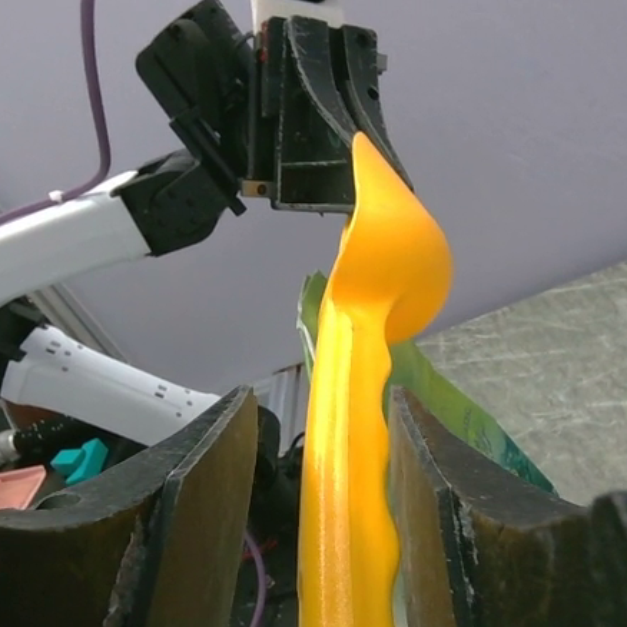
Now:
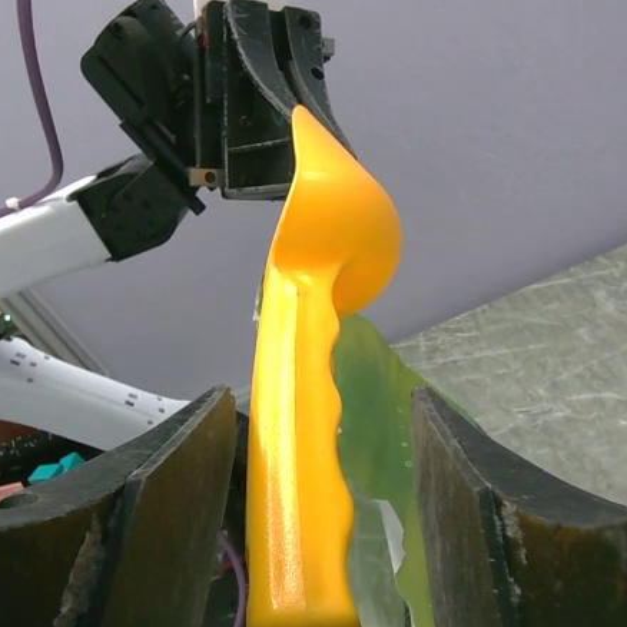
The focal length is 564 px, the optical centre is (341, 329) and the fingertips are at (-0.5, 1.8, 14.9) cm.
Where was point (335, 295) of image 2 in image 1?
[387, 330]
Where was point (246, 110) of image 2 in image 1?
[301, 126]
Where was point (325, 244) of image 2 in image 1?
[381, 279]
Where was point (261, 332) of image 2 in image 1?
[317, 366]
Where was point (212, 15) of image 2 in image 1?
[272, 30]
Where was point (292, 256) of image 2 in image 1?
[349, 291]
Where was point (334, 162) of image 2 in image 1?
[392, 196]
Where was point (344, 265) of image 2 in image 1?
[397, 301]
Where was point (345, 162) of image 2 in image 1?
[402, 196]
